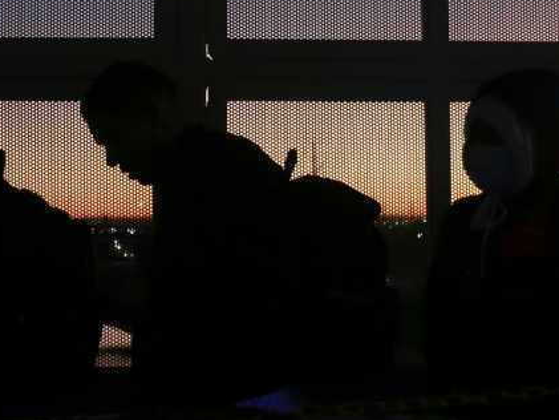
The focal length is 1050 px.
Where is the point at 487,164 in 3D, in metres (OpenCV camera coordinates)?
(0.48, -0.11, 2.55)

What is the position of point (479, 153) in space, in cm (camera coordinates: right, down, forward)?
(46, -13, 256)

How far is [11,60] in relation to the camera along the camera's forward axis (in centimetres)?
451

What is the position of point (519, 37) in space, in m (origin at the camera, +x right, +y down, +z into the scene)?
(1.09, -0.79, 5.07)

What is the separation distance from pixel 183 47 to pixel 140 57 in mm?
205

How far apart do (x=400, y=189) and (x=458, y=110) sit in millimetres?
443

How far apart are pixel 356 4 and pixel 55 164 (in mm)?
1558

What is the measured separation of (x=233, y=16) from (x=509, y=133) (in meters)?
2.44

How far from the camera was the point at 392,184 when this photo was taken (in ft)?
16.2

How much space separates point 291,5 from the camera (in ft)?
15.8

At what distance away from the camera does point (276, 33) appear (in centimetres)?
479

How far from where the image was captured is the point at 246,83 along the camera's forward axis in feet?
15.6

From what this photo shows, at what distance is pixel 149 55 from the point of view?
463 cm

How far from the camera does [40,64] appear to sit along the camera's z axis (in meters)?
4.54

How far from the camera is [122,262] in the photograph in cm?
462

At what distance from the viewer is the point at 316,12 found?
15.9 ft
